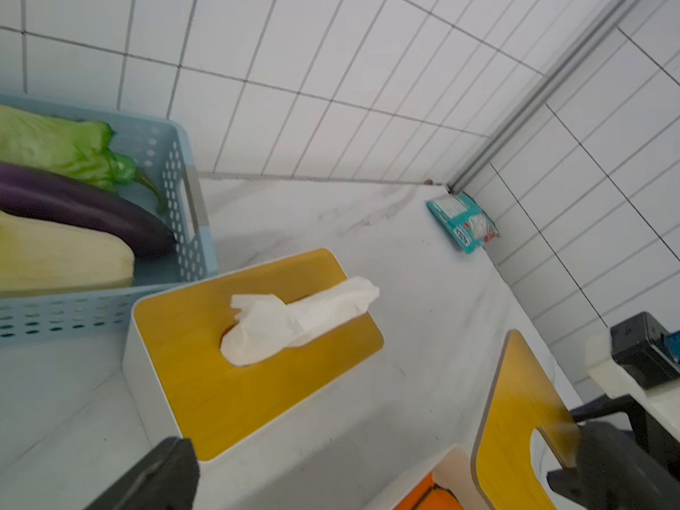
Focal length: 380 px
### Please estimate how far the tissue @ <272, 327> lies ahead of the gripper tips along its pointing axis. Give it in cm.
17.1

### Which way should the end effector shift to line up with the tissue @ <272, 327>, left or right?
left

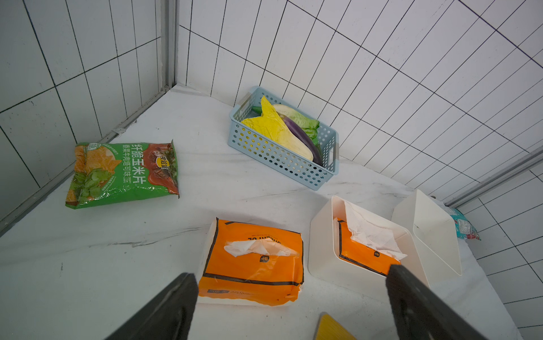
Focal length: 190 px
### Please estimate how far the white tissue box @ <327, 267> lies ahead of the gripper tips along its pointing axis. Give it in cm.
16.6

### Which way should the end effector shift to line up with the orange pack @ <263, 279>, left or right?
left

